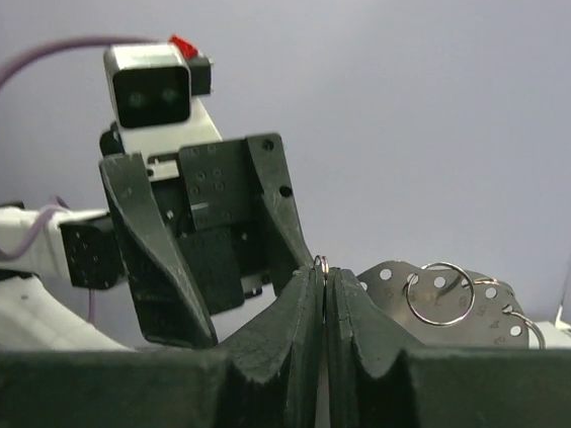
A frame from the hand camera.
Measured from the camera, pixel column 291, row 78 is 25.8 in away.
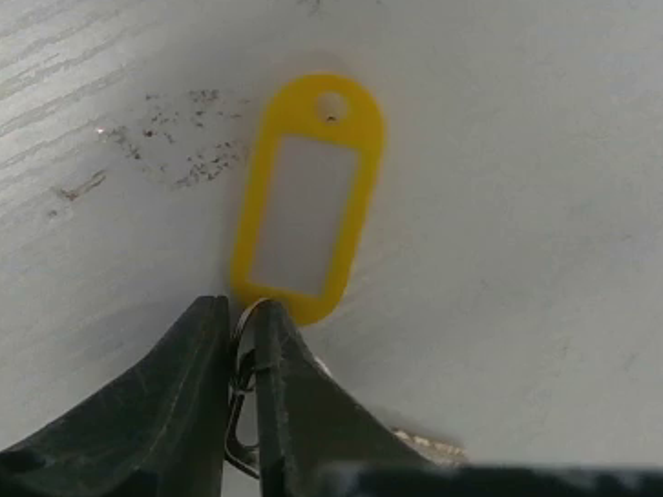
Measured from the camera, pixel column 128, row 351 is 5.9 in away.
